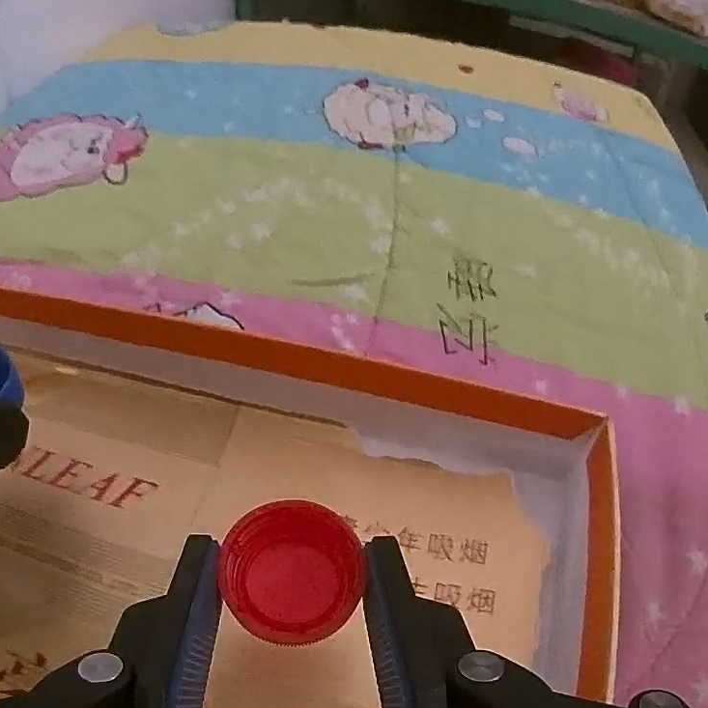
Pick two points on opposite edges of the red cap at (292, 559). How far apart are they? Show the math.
Physical span ≈ 2.9 cm
Edges: (292, 499), (292, 646)
Span in the image = 646 - 499 = 147 px
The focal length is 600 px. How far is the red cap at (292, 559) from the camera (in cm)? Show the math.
Distance from the camera = focal length · physical span / span in the image = 600 · 2.9 / 147 = 11.8 cm
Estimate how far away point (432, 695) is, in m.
0.069
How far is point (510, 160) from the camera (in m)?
0.310
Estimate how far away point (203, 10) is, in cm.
65.8
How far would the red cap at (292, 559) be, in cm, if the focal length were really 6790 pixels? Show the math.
Distance from the camera = focal length · physical span / span in the image = 6790 · 2.9 / 147 = 134.0 cm
